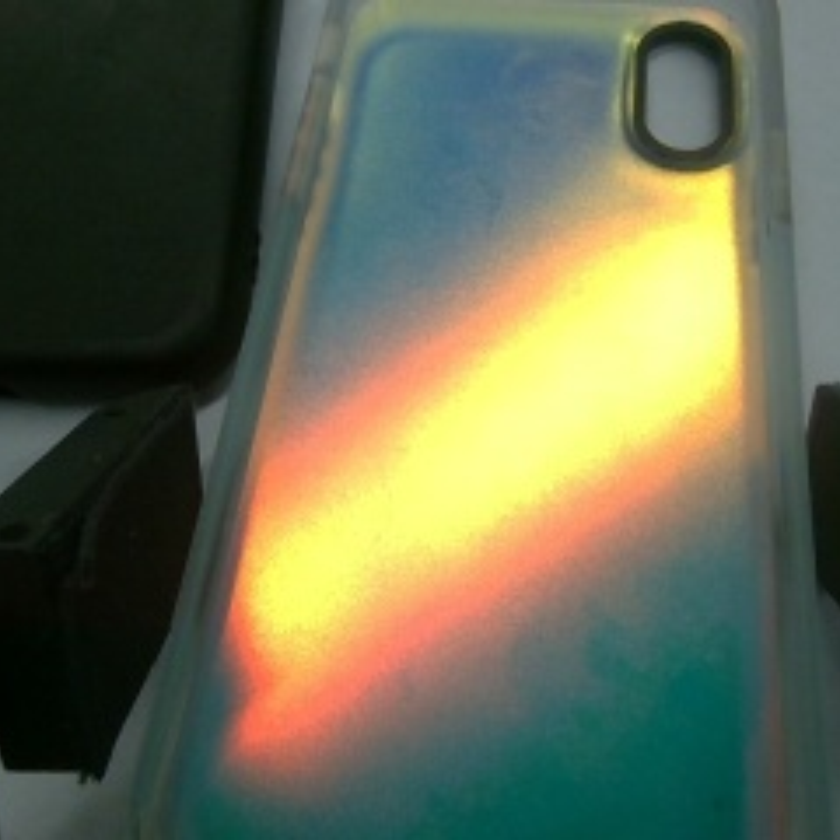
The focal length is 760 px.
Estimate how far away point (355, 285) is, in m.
0.104
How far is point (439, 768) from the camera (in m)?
0.078
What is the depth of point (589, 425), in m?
0.094
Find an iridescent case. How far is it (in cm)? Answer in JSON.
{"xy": [495, 652], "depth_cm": 8.3}
